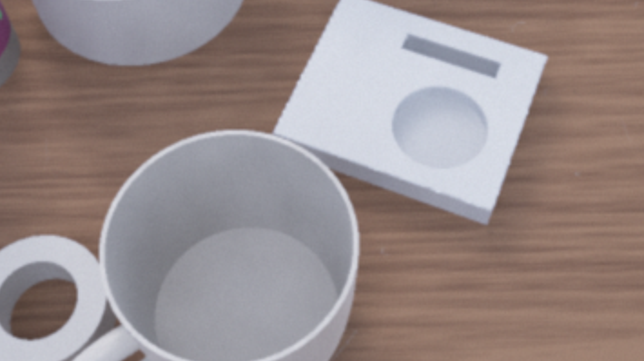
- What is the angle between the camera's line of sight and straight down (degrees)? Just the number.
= 27
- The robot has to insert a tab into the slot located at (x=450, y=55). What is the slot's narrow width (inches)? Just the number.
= 0.4
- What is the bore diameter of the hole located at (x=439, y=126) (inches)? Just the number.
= 1.6
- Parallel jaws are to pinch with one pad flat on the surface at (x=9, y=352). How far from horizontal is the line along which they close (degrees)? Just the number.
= 90
